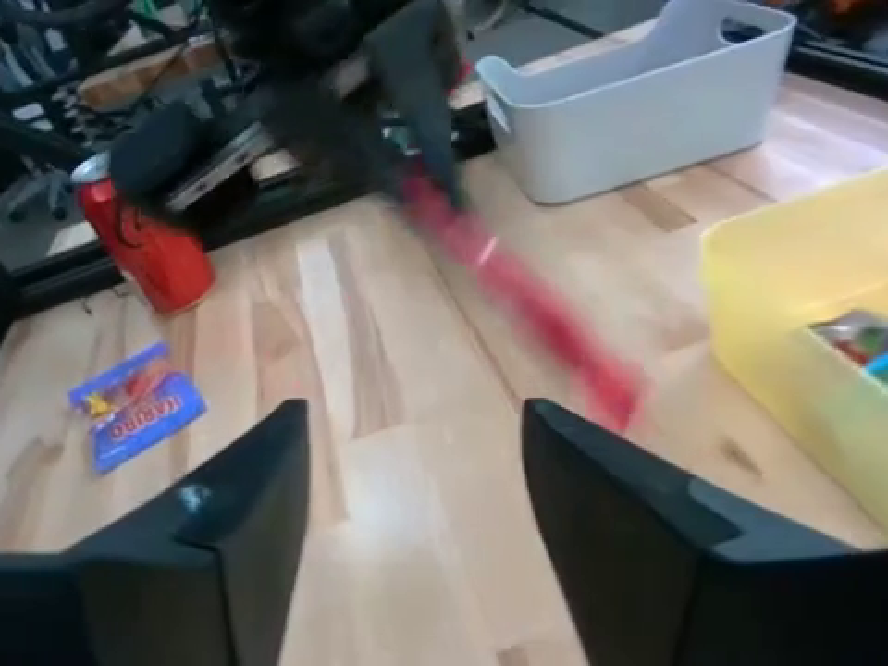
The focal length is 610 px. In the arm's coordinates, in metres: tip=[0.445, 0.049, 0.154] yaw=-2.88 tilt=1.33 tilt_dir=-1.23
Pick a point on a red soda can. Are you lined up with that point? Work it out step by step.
Red soda can: at (161, 259)
Where the gripper would land if it went straight down: below the image
Gap right in the image: about -0.203 m
Gap up in the image: about 0.317 m
Image right, in the arm's axes = (cos(yaw), sin(yaw)) = (cos(-2.88), sin(-2.88)) = (-0.966, -0.259)
Image up, in the arm's axes = (-sin(yaw), cos(yaw)) = (0.259, -0.966)
Move = gap right * image right + gap up * image up = -0.203 * (-0.966, -0.259) + 0.317 * (0.259, -0.966) = (0.278, -0.254) m
Goal = tip + move = (0.445, 0.049) + (0.278, -0.254) = (0.723, -0.205) m
Length of the move = sqrt(0.278^2 + (-0.254)^2) = 0.377 m
Lined up (within 0.02 m)? 0.377 >= 0.02, so no
